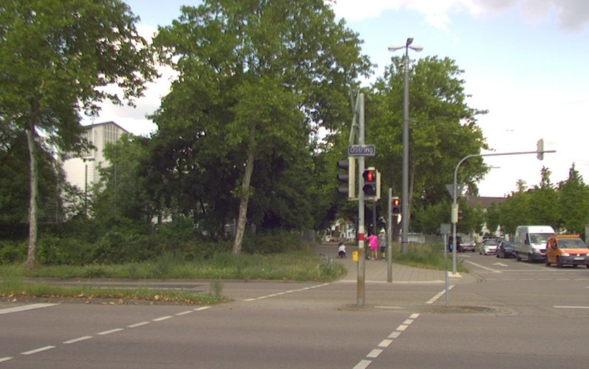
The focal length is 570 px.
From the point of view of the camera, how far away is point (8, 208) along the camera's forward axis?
26224 millimetres

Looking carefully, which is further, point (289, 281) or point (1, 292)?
point (289, 281)

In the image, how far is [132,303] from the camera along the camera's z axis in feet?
38.0

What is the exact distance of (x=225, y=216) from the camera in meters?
36.0

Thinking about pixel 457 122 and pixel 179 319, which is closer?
pixel 179 319

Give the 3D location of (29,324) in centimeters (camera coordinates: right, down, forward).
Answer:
(-439, 224, 918)

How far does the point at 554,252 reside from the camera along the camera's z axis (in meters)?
33.5

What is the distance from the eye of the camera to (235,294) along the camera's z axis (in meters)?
15.0

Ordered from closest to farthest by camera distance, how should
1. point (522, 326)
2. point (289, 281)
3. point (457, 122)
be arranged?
point (522, 326), point (289, 281), point (457, 122)

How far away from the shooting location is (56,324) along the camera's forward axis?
9153 mm

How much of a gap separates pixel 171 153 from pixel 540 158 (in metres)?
18.7

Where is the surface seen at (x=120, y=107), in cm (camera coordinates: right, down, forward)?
(-744, -317, 2438)

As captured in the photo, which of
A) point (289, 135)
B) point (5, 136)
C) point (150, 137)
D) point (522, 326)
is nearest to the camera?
point (522, 326)

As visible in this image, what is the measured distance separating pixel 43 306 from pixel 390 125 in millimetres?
29421

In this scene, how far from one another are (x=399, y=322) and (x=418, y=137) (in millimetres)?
26164

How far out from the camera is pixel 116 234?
30588mm

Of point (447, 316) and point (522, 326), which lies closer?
point (522, 326)

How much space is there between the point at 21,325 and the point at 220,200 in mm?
24914

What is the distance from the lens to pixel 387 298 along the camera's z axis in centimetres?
1395

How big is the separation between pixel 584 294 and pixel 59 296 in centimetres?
1366

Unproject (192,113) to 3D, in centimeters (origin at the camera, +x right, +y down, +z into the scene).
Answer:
(-467, -313, 2622)

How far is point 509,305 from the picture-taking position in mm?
12290

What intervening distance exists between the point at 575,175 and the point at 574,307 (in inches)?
1319
